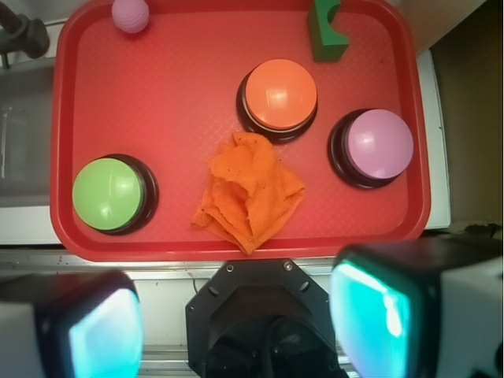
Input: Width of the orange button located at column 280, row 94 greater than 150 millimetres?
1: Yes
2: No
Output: 2: No
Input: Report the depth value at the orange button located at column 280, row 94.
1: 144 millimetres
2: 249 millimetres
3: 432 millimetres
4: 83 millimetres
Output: 2: 249 millimetres
